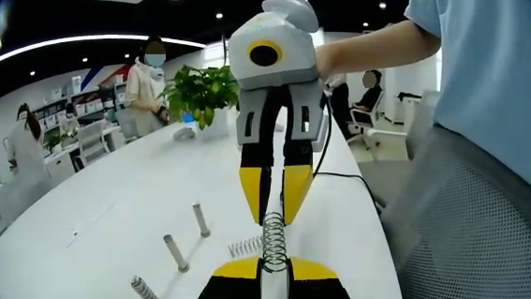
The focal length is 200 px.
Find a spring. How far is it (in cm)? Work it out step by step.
Pixel: (273, 229)
Edge pixels: (262, 243), (285, 242)
Span in the image = sqrt((285 - 262)^2 + (243 - 242)^2) = 23 px
Physical span: about 1.6 cm
Distance = focal length * physical span / span in the image = 200 * 1.6 / 23 = 13.9 cm
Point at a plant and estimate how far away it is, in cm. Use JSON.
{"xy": [199, 92], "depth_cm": 66.5}
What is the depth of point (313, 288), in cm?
7.0
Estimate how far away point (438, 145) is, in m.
0.20
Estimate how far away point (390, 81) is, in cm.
376.1
